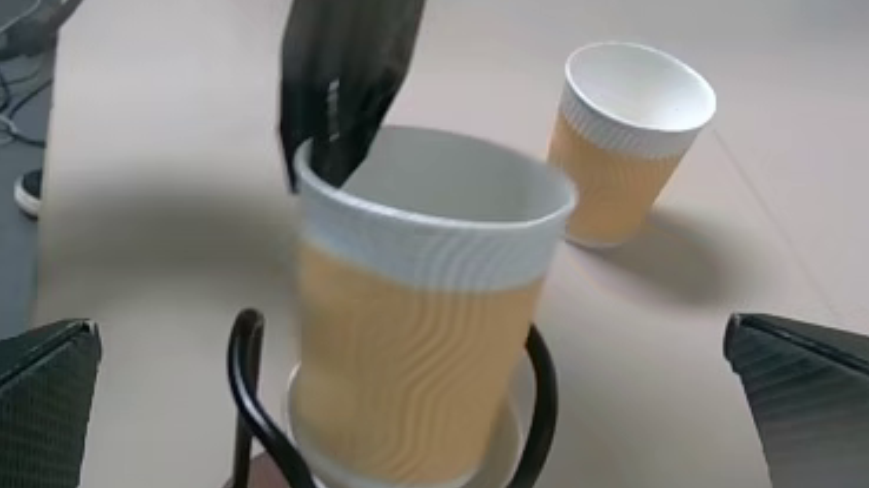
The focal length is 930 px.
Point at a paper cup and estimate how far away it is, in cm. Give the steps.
Location: (618, 161)
Endpoints: (562, 109), (668, 178)
Span in pixels = sqrt((668 - 562)^2 + (178 - 109)^2) = 126 px
True span ≈ 6.1 cm
Distance = focal length * true span / span in pixels = 930 * 6.1 / 126 = 45.0 cm
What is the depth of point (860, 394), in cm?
7.9
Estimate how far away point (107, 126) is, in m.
0.501
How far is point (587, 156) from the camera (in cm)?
44.7
